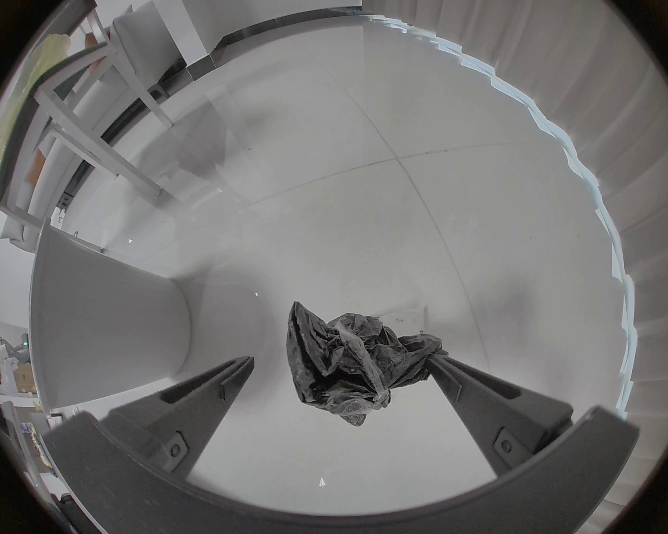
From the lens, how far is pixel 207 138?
14.53 inches

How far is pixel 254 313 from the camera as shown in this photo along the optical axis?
0.253m

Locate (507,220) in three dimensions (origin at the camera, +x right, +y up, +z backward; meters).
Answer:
(0.306, 0.082, -0.246)

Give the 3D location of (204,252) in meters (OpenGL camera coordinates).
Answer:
(-0.226, 0.025, -0.285)

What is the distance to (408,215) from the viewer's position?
264 millimetres

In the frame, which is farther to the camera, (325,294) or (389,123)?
(389,123)

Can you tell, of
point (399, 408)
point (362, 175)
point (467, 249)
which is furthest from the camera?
point (362, 175)

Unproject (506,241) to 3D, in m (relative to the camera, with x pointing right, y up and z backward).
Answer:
(0.288, 0.043, -0.239)

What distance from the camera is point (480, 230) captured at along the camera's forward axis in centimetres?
24.8

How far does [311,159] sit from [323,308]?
258mm

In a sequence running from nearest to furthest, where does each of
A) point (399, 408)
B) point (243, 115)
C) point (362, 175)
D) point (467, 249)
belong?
point (399, 408) → point (467, 249) → point (362, 175) → point (243, 115)

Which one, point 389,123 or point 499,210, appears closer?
point 499,210

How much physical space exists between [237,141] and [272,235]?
0.903 feet

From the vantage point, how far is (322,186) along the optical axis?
29.0 cm

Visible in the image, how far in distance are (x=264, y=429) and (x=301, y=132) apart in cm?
52.8

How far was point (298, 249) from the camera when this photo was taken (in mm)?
268

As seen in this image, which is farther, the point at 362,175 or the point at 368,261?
the point at 362,175

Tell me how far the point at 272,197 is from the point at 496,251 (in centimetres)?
38.0

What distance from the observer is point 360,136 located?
312 millimetres

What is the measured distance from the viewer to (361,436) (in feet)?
0.652

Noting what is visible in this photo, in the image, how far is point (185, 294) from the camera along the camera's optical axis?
271 millimetres

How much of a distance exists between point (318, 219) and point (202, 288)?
222 millimetres

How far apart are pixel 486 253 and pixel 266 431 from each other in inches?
16.87
